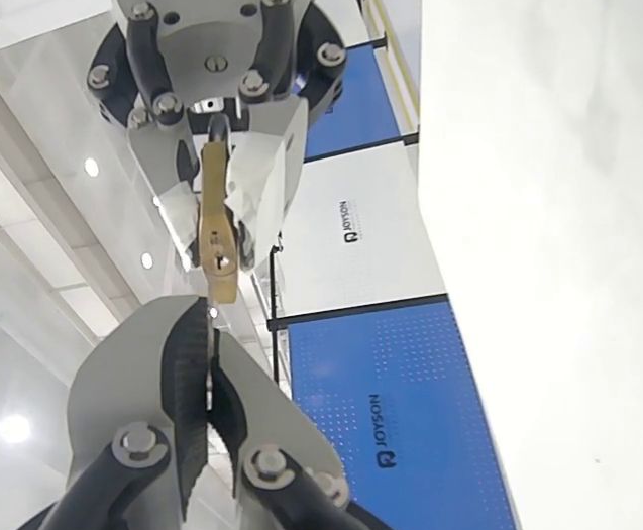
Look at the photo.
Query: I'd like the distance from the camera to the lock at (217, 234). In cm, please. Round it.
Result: 15
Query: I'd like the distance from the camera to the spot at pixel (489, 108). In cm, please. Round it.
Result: 47
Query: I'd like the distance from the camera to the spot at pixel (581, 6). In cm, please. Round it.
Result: 30
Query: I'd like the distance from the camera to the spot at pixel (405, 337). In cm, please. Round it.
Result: 263
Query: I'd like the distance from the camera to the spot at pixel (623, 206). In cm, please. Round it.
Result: 28
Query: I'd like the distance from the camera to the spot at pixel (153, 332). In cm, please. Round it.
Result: 11
